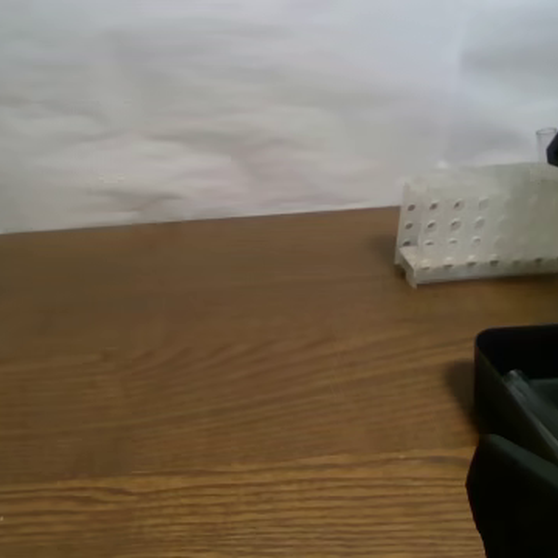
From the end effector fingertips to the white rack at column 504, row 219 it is 44.1cm.
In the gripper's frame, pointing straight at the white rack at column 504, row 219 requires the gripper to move down.
